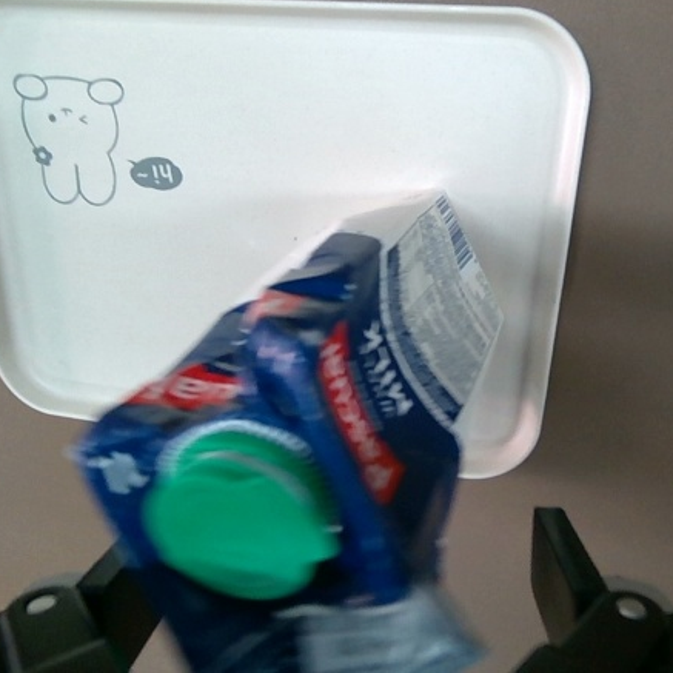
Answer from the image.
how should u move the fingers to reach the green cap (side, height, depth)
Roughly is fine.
2 cm left, 3 cm up, 6 cm back.
